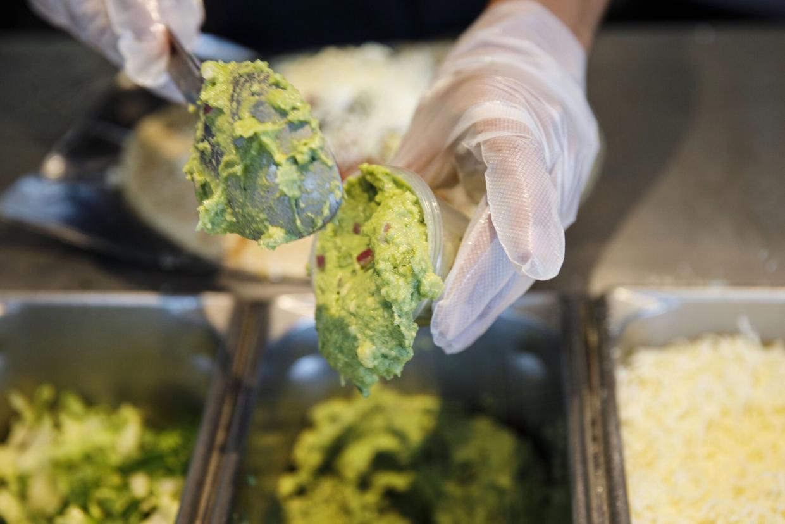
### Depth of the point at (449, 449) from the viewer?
54.5 centimeters

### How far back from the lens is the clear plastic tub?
43.1 centimeters

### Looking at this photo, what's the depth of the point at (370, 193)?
45.6 centimeters

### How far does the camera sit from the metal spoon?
41.2 centimeters

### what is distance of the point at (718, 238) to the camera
59.8 centimeters

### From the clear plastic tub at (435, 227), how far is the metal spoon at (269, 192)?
6.8 centimeters

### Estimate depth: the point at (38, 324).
58.6 centimeters

